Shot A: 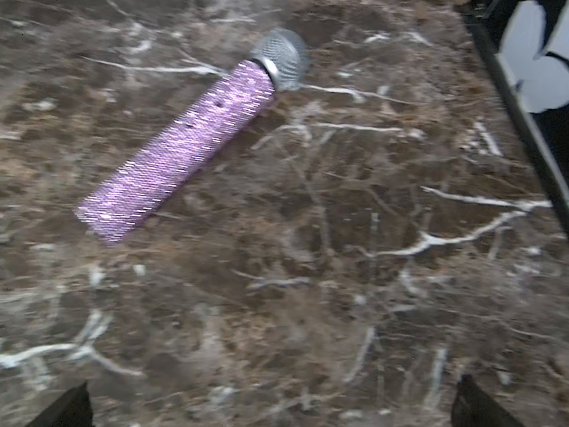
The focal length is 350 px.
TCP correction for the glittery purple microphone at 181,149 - left: 6.6 centimetres, up: 0.1 centimetres
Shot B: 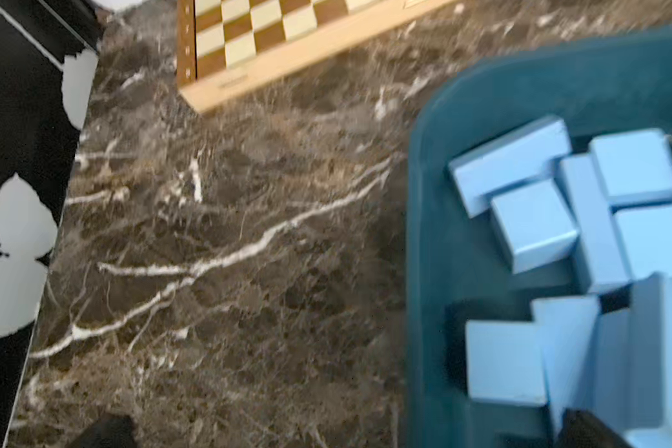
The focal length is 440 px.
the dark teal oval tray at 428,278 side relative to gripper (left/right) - right
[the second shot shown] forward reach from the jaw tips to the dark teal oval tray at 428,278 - 8.9 centimetres
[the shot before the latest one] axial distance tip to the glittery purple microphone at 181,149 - 19.2 centimetres
